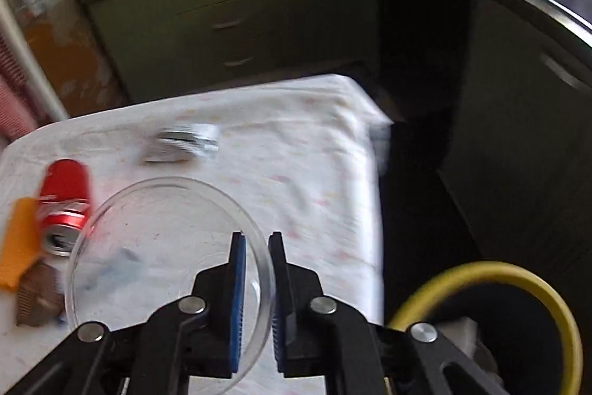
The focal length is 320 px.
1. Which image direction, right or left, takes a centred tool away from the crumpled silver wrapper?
Right
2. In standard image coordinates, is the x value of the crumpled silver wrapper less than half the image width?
Yes
